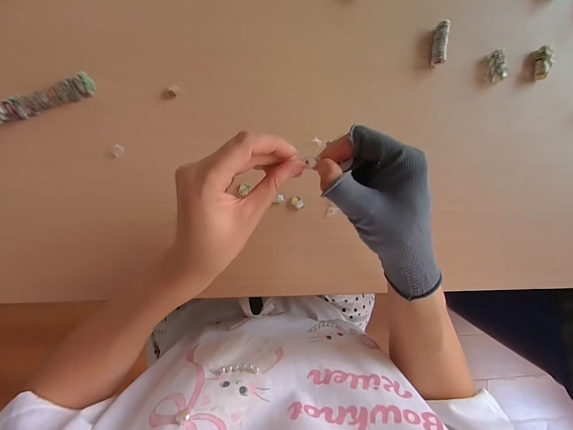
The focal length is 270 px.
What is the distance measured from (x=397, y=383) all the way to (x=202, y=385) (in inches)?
6.70

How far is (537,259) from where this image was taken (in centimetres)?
63.5

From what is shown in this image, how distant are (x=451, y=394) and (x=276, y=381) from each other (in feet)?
0.565

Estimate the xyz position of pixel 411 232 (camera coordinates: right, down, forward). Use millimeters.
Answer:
(90, 13, 192)

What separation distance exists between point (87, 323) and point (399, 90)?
413 mm

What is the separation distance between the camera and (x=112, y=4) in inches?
10.98

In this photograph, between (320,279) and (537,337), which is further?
(537,337)

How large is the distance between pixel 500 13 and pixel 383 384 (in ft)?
1.499

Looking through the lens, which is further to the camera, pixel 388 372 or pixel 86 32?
pixel 86 32

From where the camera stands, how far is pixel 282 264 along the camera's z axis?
0.307 metres

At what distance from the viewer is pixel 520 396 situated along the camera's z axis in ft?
4.116

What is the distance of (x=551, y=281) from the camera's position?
0.623 metres

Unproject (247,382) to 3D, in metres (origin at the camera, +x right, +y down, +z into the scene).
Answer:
(-0.033, 0.139, 0.220)

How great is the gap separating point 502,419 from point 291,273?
0.254 m

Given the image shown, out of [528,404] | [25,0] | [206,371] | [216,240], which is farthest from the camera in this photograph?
[528,404]

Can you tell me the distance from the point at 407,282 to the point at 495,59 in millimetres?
306

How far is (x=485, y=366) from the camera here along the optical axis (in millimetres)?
1220

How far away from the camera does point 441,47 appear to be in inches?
12.25

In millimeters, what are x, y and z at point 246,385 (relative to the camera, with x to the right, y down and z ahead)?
(-32, 140, 218)

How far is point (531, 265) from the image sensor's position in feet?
2.133

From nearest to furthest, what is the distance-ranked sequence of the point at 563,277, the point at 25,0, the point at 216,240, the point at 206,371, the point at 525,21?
the point at 216,240, the point at 206,371, the point at 25,0, the point at 525,21, the point at 563,277

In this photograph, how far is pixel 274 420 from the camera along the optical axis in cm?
19.7

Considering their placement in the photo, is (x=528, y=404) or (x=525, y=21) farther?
(x=528, y=404)
